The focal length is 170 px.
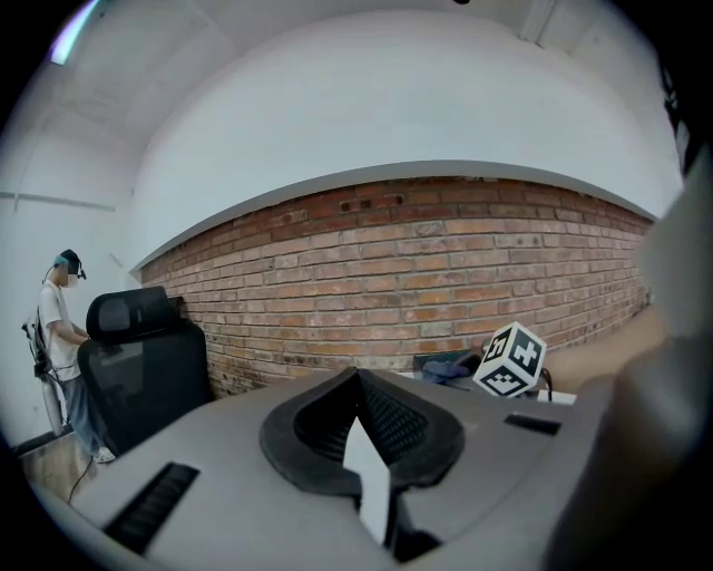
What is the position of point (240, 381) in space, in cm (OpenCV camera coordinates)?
(-65.8, 54.6, 76.3)

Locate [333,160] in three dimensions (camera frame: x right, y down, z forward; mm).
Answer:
(-69, -382, 440)

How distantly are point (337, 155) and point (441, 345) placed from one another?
28.44 inches

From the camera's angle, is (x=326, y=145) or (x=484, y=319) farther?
(x=484, y=319)

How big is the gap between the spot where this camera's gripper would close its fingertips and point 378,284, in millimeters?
483

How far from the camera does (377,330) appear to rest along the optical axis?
0.594 meters

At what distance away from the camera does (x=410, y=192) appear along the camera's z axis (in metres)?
0.541

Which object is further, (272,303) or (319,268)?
(272,303)

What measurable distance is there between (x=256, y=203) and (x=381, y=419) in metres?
0.740

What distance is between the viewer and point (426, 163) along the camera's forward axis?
408 millimetres

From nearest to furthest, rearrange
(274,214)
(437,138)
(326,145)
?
(437,138) < (326,145) < (274,214)

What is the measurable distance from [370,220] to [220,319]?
35.84 inches

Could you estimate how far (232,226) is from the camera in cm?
70.4

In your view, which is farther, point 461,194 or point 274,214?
point 274,214

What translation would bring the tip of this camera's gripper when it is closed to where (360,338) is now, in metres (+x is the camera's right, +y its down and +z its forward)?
(0.006, 0.144, 0.498)

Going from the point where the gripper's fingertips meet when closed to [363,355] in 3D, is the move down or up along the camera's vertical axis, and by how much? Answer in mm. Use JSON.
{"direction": "down", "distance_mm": 211}

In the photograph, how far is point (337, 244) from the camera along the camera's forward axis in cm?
60.5

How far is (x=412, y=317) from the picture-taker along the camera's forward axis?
567mm

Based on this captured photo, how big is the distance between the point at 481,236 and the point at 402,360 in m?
0.532

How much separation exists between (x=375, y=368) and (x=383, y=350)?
0.269 ft

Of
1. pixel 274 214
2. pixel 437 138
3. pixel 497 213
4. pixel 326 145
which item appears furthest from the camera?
pixel 274 214

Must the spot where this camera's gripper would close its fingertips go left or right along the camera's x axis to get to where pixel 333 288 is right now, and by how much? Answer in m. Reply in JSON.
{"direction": "left", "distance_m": 0.093}

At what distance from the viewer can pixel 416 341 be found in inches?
22.38

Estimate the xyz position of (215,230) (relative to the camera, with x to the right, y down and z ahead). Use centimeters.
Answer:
(-76.4, -30.0, 73.2)

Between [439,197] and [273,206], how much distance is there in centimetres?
66.8

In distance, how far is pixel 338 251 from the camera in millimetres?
606

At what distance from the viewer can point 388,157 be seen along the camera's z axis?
1.349ft
